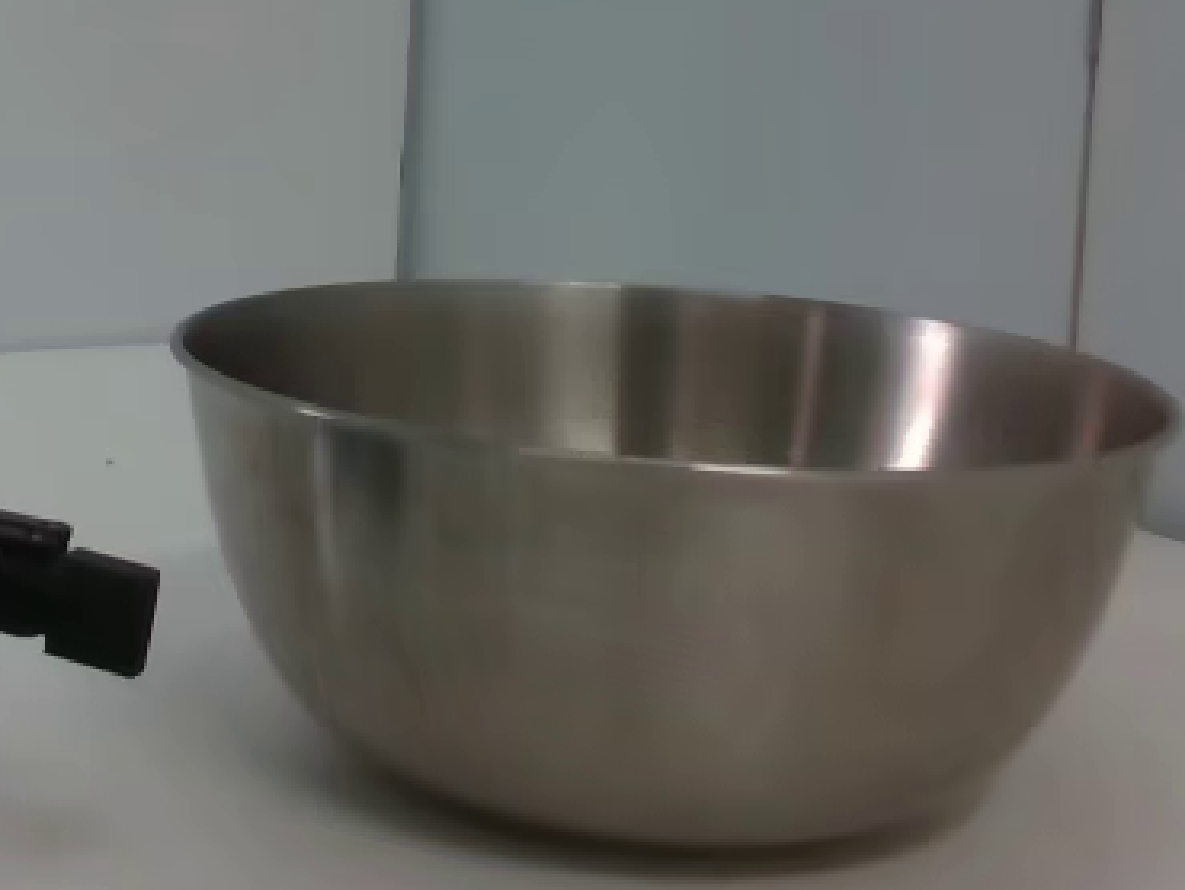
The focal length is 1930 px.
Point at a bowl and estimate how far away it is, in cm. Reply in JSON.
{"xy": [622, 561], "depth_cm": 35.1}
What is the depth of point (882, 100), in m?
0.777
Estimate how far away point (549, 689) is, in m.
0.366
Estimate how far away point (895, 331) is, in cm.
50.6
